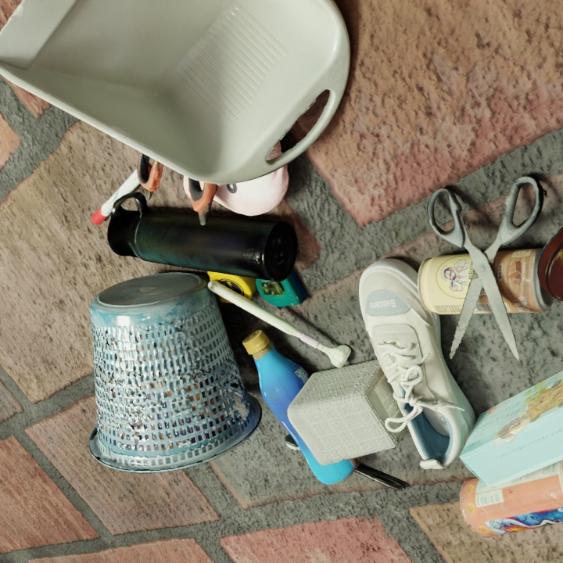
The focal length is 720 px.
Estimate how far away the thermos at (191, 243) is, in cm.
84.3
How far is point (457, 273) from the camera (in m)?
0.649
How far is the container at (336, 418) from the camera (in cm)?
84.7
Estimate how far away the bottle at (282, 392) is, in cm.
91.3
